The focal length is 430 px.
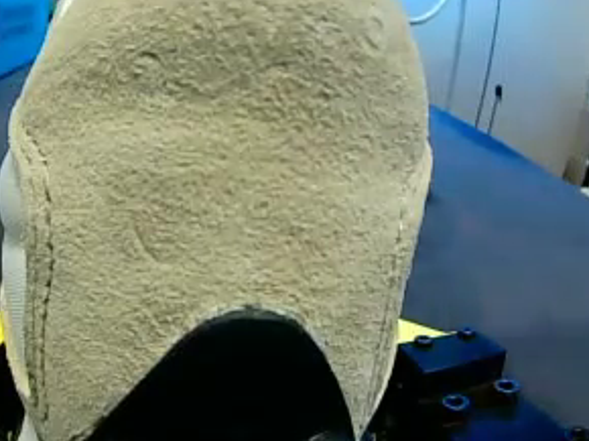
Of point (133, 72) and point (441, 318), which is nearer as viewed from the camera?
point (133, 72)

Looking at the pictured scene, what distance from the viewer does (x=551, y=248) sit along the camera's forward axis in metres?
0.262

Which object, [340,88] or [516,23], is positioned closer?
[340,88]

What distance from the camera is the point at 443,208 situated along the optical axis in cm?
29.5

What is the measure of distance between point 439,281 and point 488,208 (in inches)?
5.11

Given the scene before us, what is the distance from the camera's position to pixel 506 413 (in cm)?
6.3

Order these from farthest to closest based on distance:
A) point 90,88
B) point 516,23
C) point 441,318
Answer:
1. point 516,23
2. point 441,318
3. point 90,88

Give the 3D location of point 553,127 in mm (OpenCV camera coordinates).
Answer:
(1738, -505, 2413)

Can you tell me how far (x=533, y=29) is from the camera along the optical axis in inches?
84.26

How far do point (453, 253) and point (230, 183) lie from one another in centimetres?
21.2

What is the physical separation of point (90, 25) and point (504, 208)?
332 millimetres

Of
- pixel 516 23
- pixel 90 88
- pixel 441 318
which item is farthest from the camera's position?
pixel 516 23

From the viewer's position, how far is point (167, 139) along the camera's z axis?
52 mm

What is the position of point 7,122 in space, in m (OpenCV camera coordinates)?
(-0.241, -0.077, 0.298)

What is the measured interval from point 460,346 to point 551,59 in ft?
9.353

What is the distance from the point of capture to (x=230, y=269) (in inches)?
2.21

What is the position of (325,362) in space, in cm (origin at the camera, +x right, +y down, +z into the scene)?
(0.5, 2.0, 5.8)

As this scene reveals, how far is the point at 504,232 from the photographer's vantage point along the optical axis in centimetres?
27.5

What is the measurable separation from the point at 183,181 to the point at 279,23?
0.079 feet

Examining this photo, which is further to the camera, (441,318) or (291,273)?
(441,318)

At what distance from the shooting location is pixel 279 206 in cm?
5.7

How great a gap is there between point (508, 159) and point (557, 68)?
2.465m

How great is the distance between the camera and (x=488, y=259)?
0.238 metres
